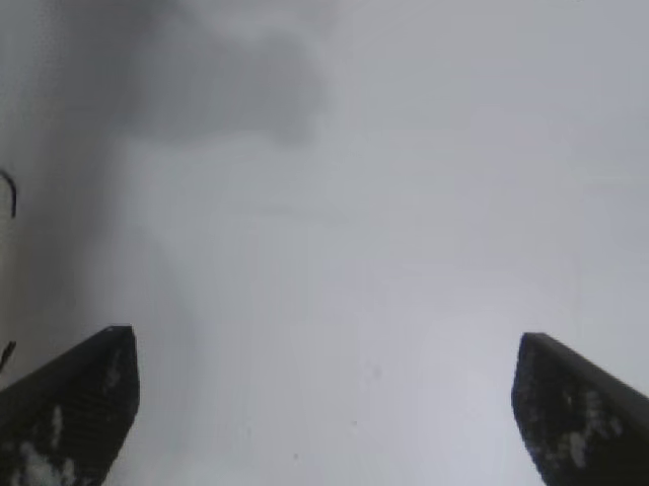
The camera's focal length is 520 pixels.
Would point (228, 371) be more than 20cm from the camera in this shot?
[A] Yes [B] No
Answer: [A] Yes
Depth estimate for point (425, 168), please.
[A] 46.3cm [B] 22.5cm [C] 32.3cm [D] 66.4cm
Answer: [C] 32.3cm
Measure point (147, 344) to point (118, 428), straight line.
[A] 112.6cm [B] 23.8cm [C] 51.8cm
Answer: [B] 23.8cm
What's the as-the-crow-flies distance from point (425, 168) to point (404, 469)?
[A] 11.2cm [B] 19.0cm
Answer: [B] 19.0cm
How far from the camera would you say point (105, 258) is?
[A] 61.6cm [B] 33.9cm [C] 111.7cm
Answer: [B] 33.9cm
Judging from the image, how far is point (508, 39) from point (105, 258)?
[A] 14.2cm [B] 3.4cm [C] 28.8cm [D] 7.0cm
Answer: [C] 28.8cm
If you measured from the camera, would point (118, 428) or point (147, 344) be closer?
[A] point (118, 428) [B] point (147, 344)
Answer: [A] point (118, 428)
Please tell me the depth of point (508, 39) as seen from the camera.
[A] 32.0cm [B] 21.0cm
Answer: [A] 32.0cm
